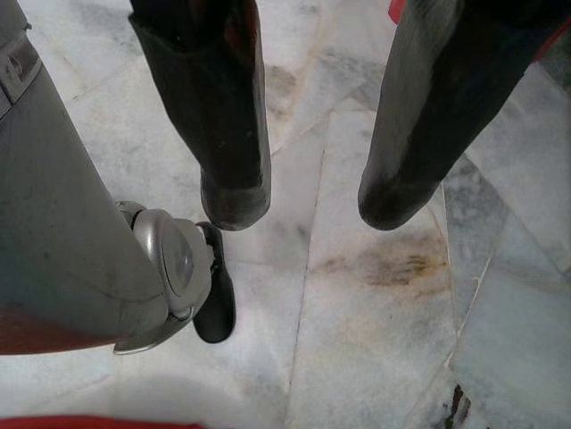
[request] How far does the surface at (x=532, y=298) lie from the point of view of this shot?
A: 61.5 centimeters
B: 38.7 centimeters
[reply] A
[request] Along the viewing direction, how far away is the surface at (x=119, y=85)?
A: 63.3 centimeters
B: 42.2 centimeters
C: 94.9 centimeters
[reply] A
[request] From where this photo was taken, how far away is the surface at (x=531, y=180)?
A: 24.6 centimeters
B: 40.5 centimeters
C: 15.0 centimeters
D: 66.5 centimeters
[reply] D
